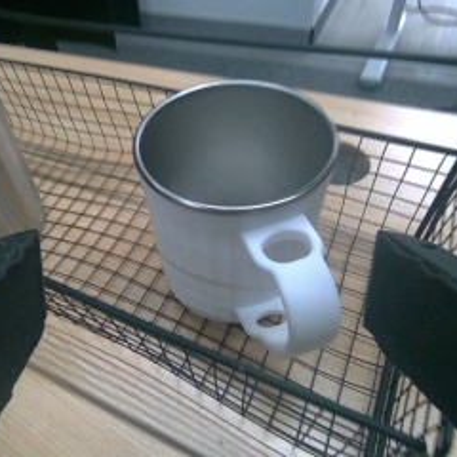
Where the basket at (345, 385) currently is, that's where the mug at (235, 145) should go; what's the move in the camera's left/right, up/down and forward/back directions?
5.2 centimeters right, then 12.3 centimeters down, then 2.1 centimeters back.
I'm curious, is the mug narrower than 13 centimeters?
Yes.
